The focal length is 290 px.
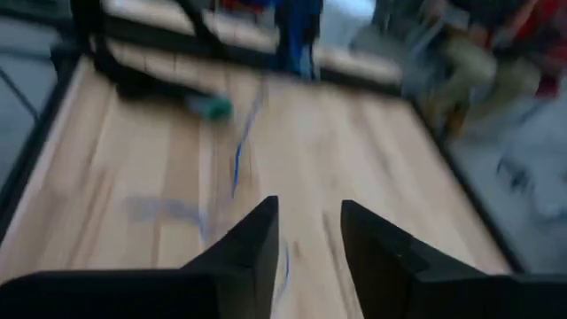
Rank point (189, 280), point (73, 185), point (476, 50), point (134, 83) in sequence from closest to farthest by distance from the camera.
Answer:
point (189, 280), point (73, 185), point (134, 83), point (476, 50)

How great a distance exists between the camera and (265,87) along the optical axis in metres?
0.579

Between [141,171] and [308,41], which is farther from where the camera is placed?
[308,41]

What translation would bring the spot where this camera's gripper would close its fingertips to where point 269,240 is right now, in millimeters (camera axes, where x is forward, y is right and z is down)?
(-33, -15, 3)

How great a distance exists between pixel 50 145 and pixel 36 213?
0.305 ft

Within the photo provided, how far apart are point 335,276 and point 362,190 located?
0.562ft

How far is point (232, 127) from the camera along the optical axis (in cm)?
47.8

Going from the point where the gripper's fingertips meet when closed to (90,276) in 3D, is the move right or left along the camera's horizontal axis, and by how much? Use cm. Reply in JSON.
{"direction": "left", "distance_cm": 3.4}

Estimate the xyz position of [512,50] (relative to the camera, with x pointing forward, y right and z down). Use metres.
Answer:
(1.749, 1.403, -0.677)

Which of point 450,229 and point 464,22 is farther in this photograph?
point 464,22

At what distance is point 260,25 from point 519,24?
1.846m

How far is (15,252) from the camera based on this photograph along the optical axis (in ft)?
0.898

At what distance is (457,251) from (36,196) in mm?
608

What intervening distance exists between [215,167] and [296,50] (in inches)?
12.43

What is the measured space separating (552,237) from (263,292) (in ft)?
8.918

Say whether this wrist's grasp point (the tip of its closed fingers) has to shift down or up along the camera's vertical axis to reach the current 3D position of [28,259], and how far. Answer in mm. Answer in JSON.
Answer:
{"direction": "down", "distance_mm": 77}

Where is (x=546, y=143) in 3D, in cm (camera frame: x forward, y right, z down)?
(296.5, 273.0, -18.5)

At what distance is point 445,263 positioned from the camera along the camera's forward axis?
6.2 cm

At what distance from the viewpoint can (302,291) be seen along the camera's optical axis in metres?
0.351

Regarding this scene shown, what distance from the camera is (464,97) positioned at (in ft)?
6.136

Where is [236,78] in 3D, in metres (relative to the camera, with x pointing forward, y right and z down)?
(0.563, -0.094, -0.162)

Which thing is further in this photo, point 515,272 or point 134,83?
point 515,272

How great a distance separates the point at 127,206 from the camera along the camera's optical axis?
0.339 m

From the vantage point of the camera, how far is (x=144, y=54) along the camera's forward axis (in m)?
0.508

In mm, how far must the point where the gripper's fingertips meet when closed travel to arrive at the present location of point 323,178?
377

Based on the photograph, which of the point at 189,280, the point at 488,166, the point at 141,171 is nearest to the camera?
the point at 189,280

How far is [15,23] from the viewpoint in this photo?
1.476 feet
